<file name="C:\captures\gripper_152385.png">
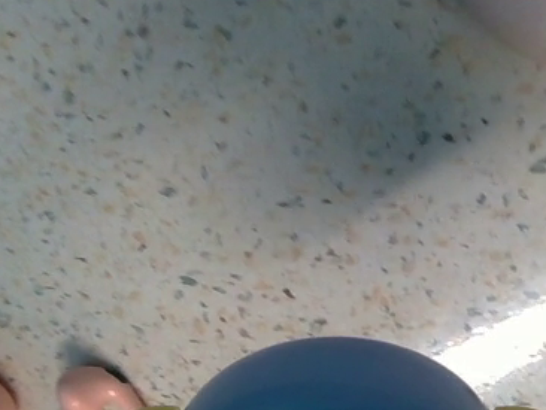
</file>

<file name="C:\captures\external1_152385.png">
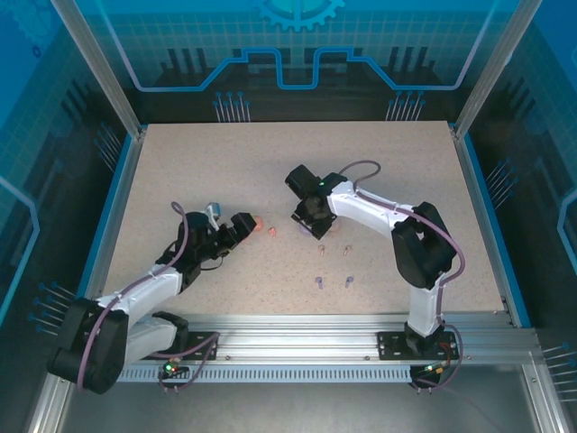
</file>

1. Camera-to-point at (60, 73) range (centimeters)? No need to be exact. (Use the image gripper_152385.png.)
16 centimetres.
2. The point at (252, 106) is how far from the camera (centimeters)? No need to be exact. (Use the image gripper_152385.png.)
14 centimetres.
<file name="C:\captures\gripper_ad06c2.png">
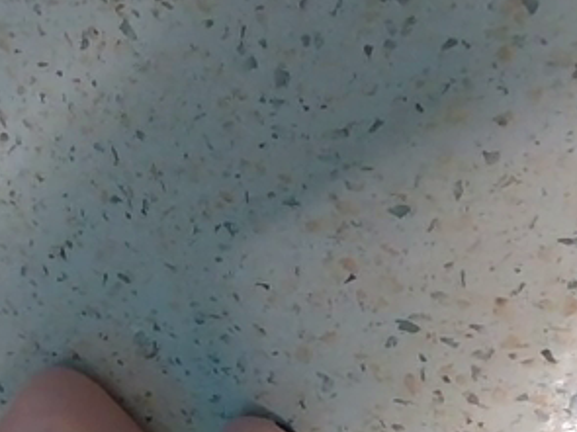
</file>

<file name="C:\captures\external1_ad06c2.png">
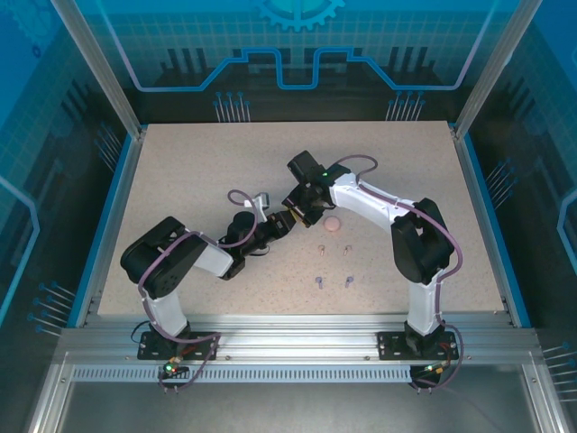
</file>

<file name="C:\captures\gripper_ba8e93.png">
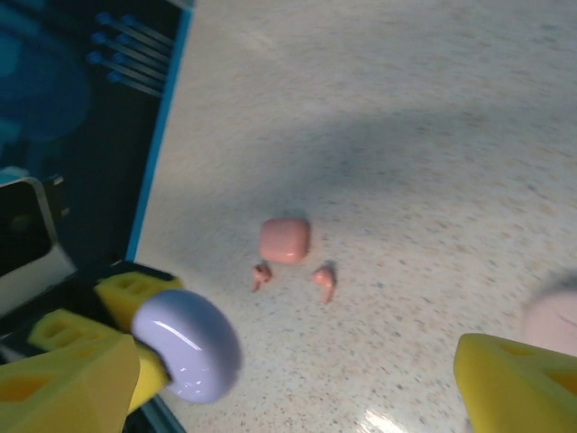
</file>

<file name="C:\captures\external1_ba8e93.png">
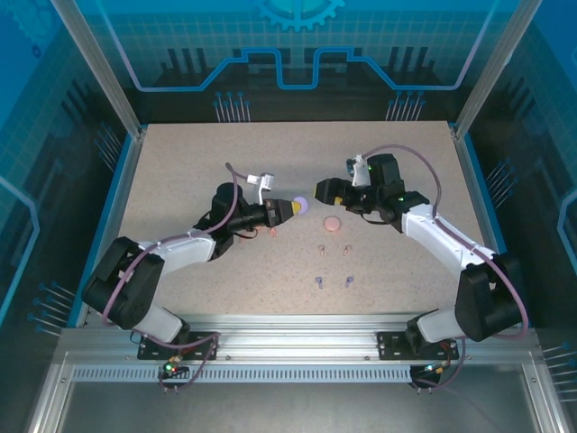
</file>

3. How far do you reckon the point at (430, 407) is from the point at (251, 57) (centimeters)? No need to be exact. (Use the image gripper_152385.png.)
9 centimetres.
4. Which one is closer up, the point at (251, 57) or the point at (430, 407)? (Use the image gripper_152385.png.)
The point at (430, 407).
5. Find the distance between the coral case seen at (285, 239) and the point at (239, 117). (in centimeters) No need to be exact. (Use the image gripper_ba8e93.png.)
22 centimetres.
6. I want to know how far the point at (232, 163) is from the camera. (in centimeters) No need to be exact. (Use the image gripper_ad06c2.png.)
17 centimetres.
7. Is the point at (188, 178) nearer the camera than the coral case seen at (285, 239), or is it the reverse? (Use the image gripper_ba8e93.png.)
The coral case seen at (285, 239).
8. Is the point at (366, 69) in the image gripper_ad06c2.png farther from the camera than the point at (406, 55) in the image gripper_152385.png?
Yes.
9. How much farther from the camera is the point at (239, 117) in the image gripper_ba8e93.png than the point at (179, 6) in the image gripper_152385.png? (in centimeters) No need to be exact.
34 centimetres.
